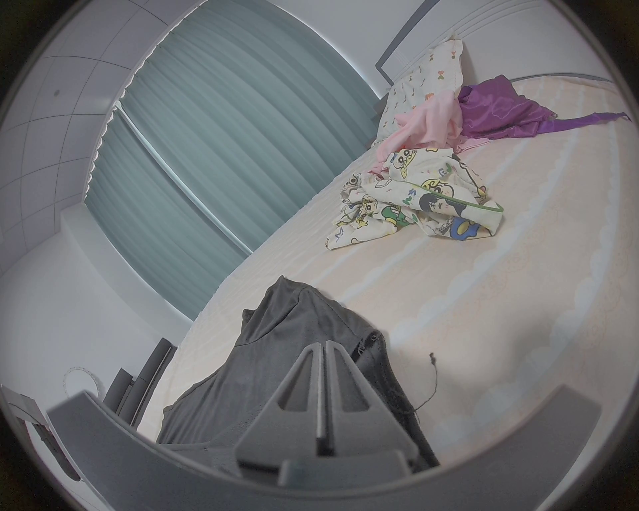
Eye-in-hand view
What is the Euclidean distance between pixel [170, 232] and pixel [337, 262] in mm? 1997 millimetres
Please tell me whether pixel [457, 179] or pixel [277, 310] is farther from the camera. Pixel [277, 310] lies farther out.
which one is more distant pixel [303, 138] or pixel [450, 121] I think pixel [303, 138].
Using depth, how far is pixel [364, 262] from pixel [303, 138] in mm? About 1415 millimetres, straight-line.
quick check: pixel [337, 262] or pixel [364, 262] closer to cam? Pixel [364, 262] is closer.
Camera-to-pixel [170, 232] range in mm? It's about 1460 millimetres away.
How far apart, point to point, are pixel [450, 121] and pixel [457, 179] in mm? The distance is about 191 millimetres.
